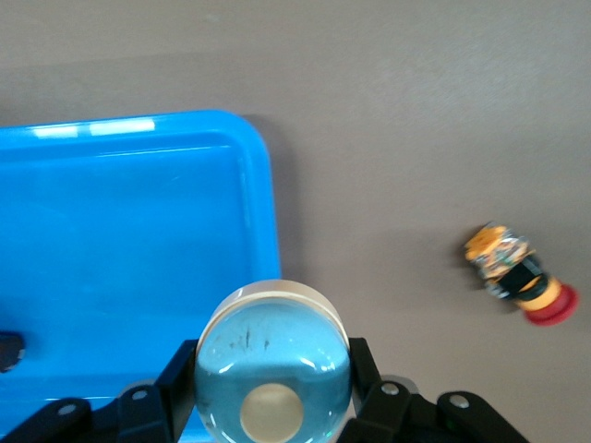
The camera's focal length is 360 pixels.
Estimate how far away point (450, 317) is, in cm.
29.3
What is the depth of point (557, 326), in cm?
29.1
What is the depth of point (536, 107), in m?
0.249
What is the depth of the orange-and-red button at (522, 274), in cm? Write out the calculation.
Real size ≈ 3.8 cm
Edge pixels: (498, 298), (538, 259)
Size in pixels = √((538 − 498)² + (298 − 259)²) = 56 px
Depth = focal length × real size ÷ size in pixels = 360 × 3.8 ÷ 56 = 24.4 cm
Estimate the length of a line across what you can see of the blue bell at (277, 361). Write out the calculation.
Real size ≈ 5.6 cm
Edge pixels: (195, 361), (350, 361)
Size in pixels = 350 − 195 = 155 px
